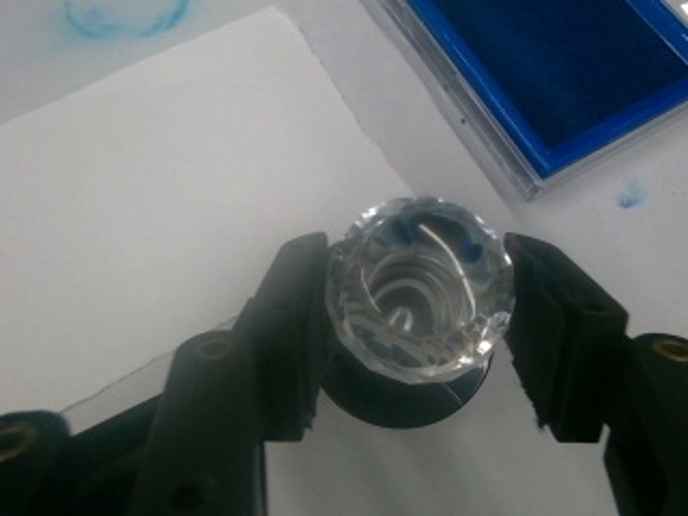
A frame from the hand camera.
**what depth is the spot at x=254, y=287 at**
15.4 centimeters

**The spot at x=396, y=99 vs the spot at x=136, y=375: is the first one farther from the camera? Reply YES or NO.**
YES

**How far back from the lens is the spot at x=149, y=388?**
14.5 centimeters

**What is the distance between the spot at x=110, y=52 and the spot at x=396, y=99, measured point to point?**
11.1 centimeters

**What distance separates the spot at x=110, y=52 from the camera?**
18.5 centimeters

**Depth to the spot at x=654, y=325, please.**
14.6 centimeters

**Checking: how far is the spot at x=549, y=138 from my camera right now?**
15.2 centimeters

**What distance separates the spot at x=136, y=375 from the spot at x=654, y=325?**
16.6 centimeters

